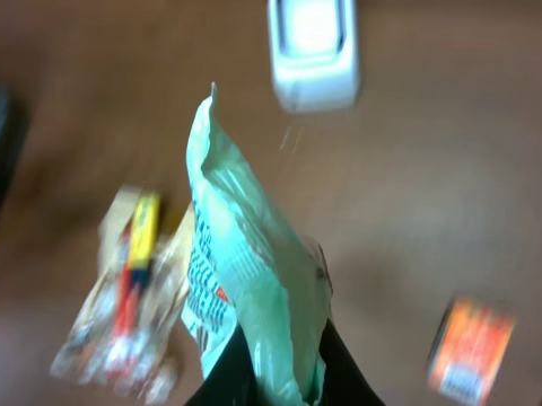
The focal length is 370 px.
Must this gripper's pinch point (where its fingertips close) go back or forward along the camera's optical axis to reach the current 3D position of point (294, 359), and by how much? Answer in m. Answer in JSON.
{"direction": "back", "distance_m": 0.024}

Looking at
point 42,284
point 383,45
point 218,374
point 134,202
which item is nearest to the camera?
point 218,374

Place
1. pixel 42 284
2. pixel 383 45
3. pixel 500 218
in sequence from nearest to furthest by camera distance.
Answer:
pixel 500 218 → pixel 383 45 → pixel 42 284

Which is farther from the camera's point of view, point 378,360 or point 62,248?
point 62,248

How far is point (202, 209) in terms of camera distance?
90 millimetres

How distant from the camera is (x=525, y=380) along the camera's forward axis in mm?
328

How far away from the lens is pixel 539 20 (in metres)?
0.379

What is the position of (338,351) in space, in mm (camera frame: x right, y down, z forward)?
(13, 29, 71)

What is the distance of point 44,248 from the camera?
0.543m

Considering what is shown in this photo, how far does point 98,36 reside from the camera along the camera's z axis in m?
0.588

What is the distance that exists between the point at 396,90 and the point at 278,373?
1.346ft

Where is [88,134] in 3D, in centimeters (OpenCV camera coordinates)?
(-26.9, -10.1, 55.6)

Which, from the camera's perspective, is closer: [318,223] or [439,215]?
[439,215]

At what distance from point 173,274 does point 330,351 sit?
401 mm

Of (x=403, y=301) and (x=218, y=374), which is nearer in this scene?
(x=218, y=374)

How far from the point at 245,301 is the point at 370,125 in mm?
380

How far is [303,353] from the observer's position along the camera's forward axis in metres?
0.073

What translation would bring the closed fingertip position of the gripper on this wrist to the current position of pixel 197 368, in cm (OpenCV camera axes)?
(-9.2, 16.1, 34.2)

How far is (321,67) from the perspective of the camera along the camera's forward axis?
1.274ft

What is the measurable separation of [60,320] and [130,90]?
336 millimetres

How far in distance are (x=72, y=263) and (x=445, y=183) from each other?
0.493 m

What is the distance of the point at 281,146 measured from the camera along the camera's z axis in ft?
1.483

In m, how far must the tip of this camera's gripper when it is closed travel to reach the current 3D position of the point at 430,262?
0.323

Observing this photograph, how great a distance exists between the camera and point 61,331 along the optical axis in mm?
509

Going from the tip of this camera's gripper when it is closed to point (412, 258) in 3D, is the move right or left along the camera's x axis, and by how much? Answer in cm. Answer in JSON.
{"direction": "right", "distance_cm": 14.5}

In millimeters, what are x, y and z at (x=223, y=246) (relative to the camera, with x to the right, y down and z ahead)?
(-11, 10, 85)

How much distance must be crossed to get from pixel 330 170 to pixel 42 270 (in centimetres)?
43.1
